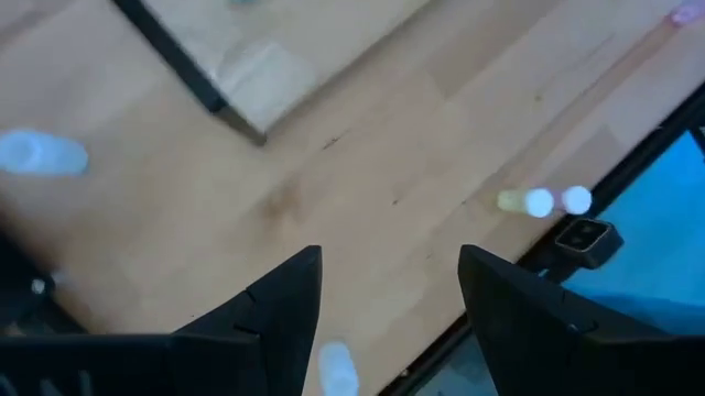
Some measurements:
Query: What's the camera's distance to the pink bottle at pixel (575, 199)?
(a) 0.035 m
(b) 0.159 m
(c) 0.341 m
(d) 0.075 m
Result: (c)
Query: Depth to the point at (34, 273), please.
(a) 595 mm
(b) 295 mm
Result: (b)
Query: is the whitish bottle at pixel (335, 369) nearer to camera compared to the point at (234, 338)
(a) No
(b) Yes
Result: (a)
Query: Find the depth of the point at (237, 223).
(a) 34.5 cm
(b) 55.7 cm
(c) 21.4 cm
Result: (a)
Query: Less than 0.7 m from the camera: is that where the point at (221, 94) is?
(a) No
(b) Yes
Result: (b)
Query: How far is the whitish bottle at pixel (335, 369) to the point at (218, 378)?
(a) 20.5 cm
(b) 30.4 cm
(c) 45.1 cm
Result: (b)
